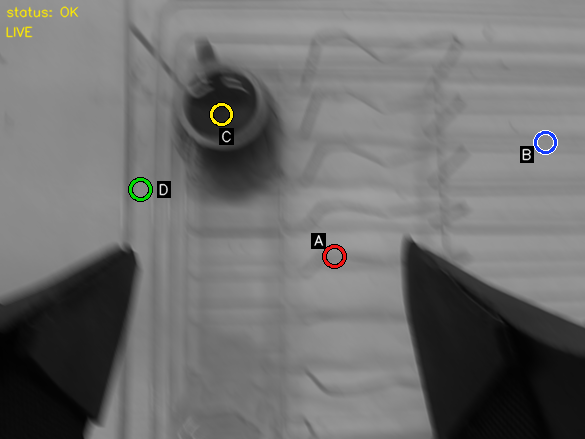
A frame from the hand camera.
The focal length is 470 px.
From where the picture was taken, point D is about 31.9 centimeters away.
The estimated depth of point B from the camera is 34.3 centimeters.
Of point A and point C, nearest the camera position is point C.
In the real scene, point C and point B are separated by 25.6 centimeters, point to point.
